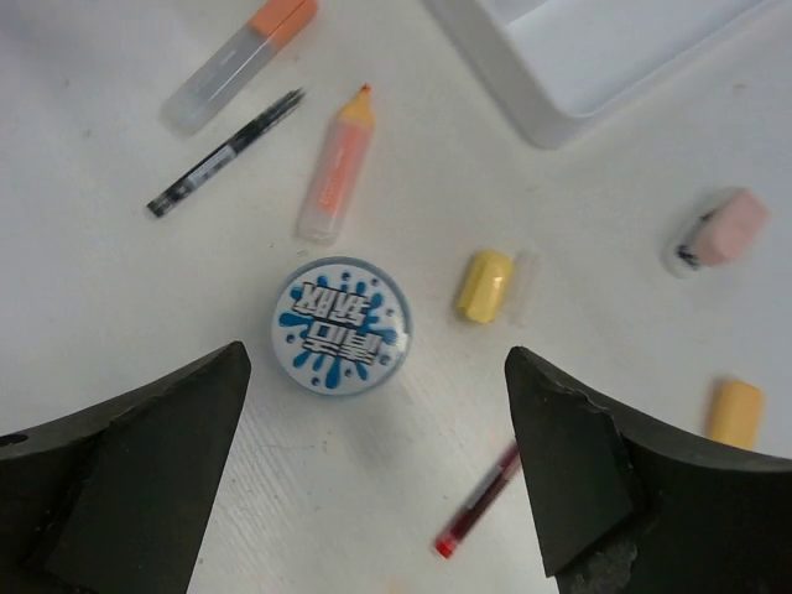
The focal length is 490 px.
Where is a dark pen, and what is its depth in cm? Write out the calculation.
Pixel: (287, 104)
Opposite edges: (153, 212), (302, 91)
Size in pixels = sqrt((302 - 153)^2 + (212 - 91)^2) = 192 px
Actual size: about 11.4 cm
Distance = focal length * actual size / size in pixels = 490 * 11.4 / 192 = 29.1 cm
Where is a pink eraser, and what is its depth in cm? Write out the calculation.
Pixel: (730, 229)
Opposite edges: (698, 262), (759, 201)
Size in pixels = sqrt((759 - 698)^2 + (262 - 201)^2) = 86 px
Actual size: about 5.4 cm
Distance = focal length * actual size / size in pixels = 490 * 5.4 / 86 = 30.8 cm
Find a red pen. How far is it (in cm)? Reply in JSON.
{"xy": [507, 467], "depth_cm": 27.7}
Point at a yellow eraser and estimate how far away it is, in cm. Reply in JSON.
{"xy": [738, 402], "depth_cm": 29.0}
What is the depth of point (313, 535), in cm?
26.5
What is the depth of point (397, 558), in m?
0.269
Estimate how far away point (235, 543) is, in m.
0.260
